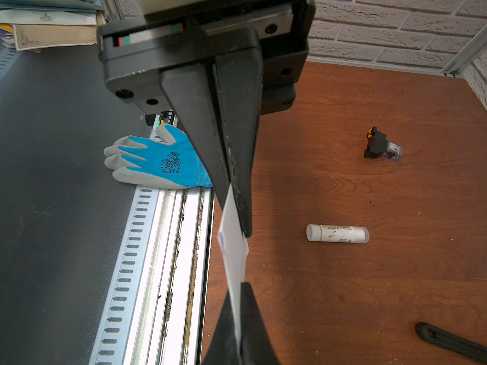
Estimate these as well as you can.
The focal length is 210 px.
Supposing the image were spun a quarter turn four times, would the blue glove at pixel (162, 164) lie to the right or left of the white glue stick at pixel (320, 233)?
left
If the goal is to get the blue glove at pixel (162, 164) farther from the photo's vertical midline, should I tap its left or right side?
right
